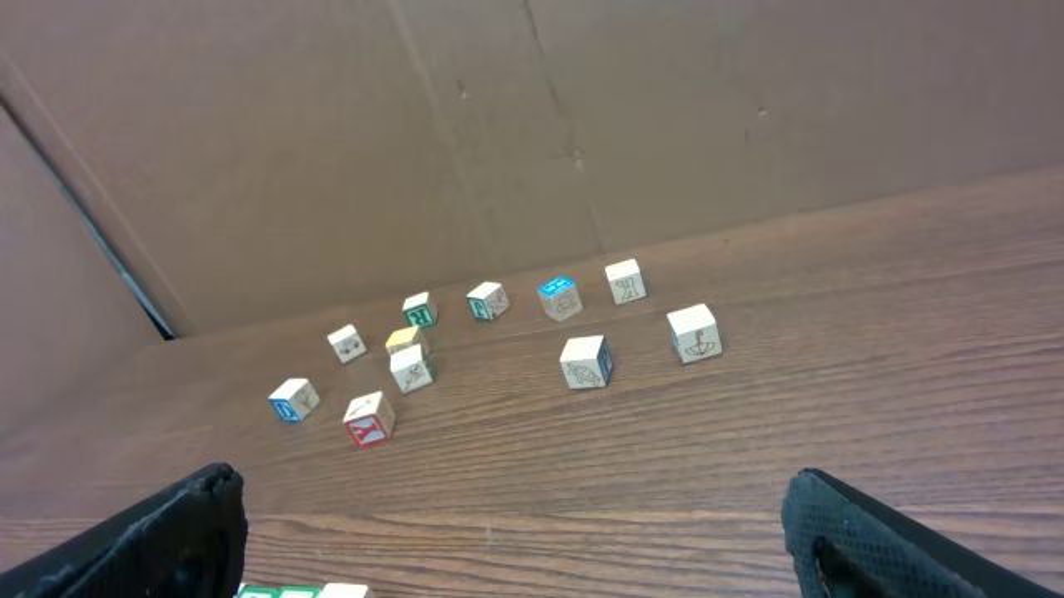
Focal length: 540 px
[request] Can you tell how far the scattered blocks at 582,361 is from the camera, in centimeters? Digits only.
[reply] 40.8
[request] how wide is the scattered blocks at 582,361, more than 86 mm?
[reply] No.
